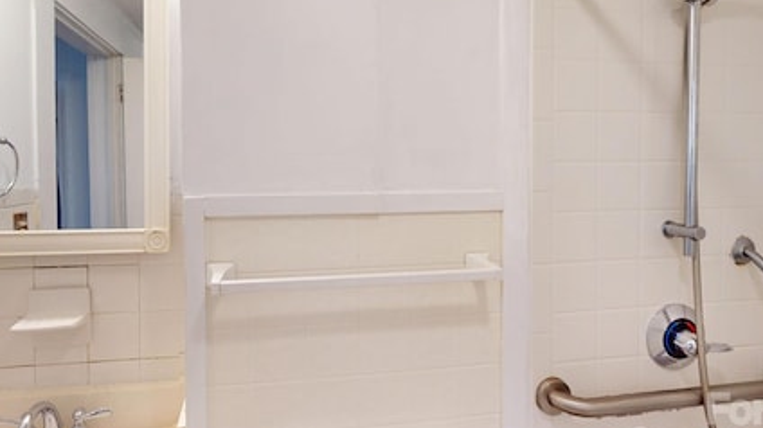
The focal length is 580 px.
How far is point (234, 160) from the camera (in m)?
1.005
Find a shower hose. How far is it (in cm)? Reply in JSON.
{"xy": [709, 394], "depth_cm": 111.0}
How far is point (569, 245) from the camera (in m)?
1.129
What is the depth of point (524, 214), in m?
1.077
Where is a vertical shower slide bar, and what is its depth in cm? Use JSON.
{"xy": [691, 94], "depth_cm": 109.5}
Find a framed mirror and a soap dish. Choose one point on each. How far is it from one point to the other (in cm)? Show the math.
Framed mirror: pixel (56, 94), depth ≈ 115.3 cm
Soap dish: pixel (54, 310), depth ≈ 114.5 cm
Difference across the image ≈ 42.4 cm
Depth difference = 115.3 - 114.5 = 0.8 cm
Total distance = sqrt(difference across the image^2 + depth difference^2) = sqrt(42.4^2 + 0.8^2) = 42.4 cm
